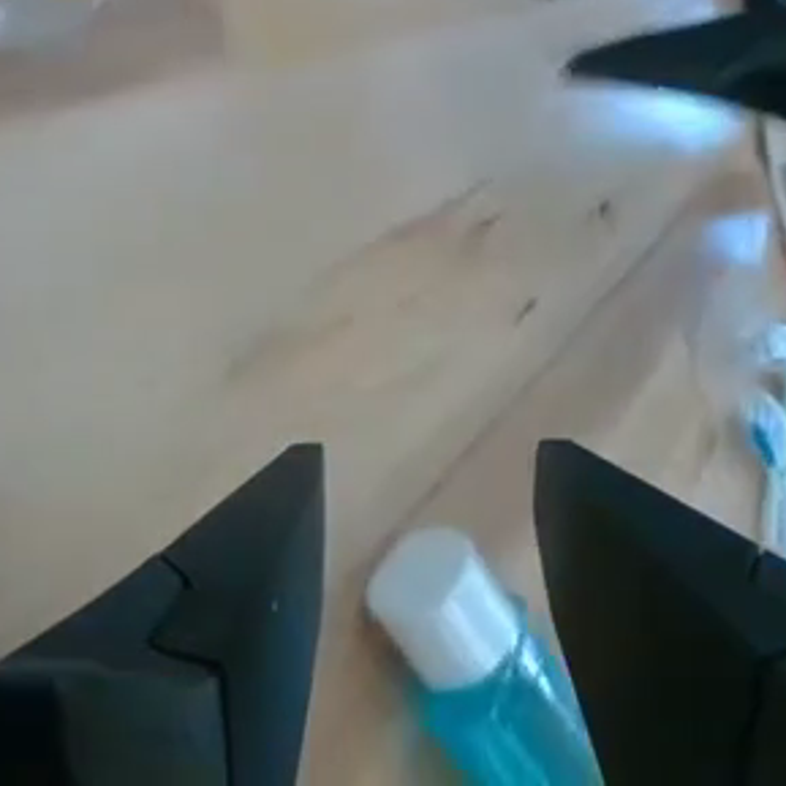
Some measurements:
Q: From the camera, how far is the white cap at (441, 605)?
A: Estimated at 16.3 centimetres.
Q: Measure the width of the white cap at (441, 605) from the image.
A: About 2.9 centimetres across.
